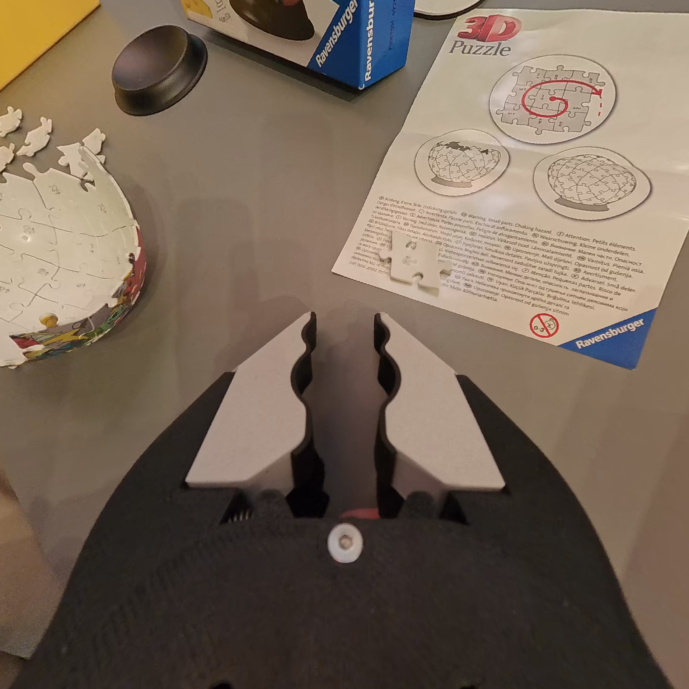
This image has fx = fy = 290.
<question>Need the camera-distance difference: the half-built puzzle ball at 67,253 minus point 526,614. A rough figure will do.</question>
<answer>The half-built puzzle ball at 67,253 is 154 millimetres farther back.</answer>
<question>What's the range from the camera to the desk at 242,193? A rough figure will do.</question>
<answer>I'd estimate 199 millimetres.</answer>
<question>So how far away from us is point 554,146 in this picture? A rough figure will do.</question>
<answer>Close to 159 millimetres.</answer>
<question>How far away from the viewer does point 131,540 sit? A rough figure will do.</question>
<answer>Depth: 53 millimetres.</answer>
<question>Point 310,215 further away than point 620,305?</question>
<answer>yes</answer>
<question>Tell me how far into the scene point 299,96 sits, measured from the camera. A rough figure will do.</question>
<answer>Depth: 211 millimetres.</answer>
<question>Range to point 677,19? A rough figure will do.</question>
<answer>Roughly 162 millimetres.</answer>
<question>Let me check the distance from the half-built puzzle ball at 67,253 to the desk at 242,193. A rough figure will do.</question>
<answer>Close to 125 millimetres.</answer>
